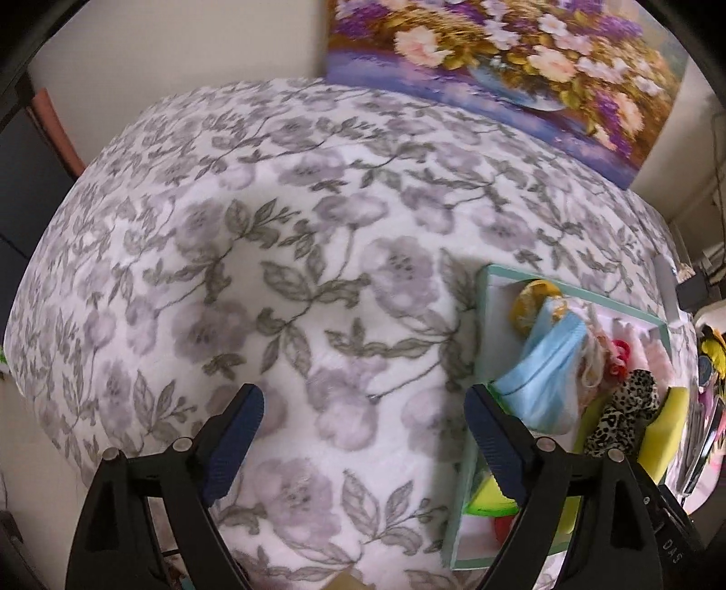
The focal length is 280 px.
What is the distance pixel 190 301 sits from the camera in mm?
214

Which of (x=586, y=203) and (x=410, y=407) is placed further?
(x=586, y=203)

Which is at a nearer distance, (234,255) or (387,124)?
(234,255)

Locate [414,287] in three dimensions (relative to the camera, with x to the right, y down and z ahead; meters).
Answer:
(0.043, -0.020, 0.223)

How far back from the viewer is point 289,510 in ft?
0.521

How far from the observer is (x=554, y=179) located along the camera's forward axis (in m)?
0.288

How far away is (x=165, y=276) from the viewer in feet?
0.728

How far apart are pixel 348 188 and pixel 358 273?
0.100 m

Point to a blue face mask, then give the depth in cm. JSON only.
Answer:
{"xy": [545, 363], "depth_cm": 14.1}

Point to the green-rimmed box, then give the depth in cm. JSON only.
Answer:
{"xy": [488, 282], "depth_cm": 19.2}

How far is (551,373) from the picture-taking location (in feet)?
0.472

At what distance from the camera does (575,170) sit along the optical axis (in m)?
0.307

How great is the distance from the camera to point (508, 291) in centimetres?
22.1

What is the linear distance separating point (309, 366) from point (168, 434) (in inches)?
5.43

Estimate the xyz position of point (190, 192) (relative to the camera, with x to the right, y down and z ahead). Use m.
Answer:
(-0.192, -0.134, 0.249)

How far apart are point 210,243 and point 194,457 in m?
0.226

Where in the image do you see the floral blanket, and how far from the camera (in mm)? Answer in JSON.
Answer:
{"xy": [272, 254], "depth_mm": 232}

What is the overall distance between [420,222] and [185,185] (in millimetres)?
263

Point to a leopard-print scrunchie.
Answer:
[626, 413]

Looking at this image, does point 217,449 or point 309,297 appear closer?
point 217,449

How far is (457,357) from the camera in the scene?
204 millimetres
